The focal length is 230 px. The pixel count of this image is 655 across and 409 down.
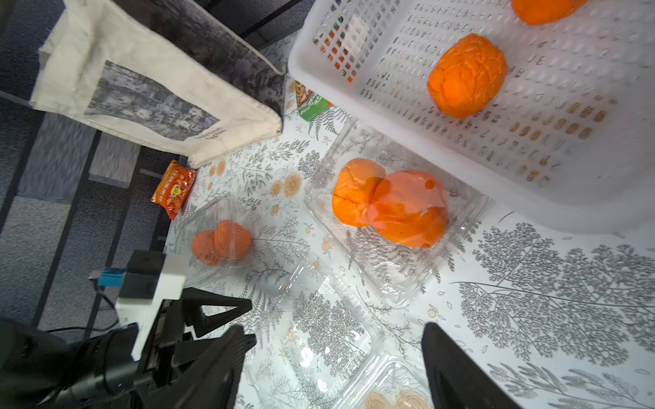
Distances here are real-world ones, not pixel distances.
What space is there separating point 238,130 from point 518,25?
0.461 metres

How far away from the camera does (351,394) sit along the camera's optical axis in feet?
0.876

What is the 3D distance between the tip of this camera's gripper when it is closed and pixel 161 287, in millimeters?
183

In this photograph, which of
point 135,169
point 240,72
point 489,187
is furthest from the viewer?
point 135,169

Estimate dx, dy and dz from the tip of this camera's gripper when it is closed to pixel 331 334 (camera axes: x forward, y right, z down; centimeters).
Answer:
(20.2, 0.1, 10.5)

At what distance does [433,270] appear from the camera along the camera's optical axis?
9.71 inches

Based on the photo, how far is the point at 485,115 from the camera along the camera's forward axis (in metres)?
0.248

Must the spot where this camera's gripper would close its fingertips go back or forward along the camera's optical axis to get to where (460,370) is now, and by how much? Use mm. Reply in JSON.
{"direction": "back", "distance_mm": 25}

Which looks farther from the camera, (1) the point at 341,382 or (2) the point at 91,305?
(2) the point at 91,305

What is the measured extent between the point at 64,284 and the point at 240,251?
503 mm

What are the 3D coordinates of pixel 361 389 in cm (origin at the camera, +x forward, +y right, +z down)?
(26.2, 3.6, 19.5)

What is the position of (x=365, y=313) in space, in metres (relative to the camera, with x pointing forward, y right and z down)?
(0.279, 0.043, 0.121)

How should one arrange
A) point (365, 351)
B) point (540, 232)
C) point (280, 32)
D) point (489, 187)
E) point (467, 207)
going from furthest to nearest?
point (280, 32) > point (365, 351) > point (467, 207) > point (540, 232) > point (489, 187)

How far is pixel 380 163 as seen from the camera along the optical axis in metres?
0.312

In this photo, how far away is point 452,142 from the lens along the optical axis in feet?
0.858

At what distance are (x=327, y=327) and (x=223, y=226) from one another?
9.28 inches

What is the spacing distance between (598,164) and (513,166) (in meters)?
0.057

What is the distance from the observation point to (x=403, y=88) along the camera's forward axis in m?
0.313

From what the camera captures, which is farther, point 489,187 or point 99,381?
point 99,381

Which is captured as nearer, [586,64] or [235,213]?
[586,64]

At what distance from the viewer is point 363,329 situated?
27.5 cm

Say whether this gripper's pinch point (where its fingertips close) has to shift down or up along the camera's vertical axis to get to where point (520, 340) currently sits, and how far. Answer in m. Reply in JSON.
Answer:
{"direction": "down", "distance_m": 0.057}

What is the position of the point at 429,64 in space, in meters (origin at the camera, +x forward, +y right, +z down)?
(0.296, 0.129, -0.170)

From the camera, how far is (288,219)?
38.8cm

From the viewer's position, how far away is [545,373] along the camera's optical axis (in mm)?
184

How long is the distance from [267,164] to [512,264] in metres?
0.399

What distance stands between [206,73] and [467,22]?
360 mm
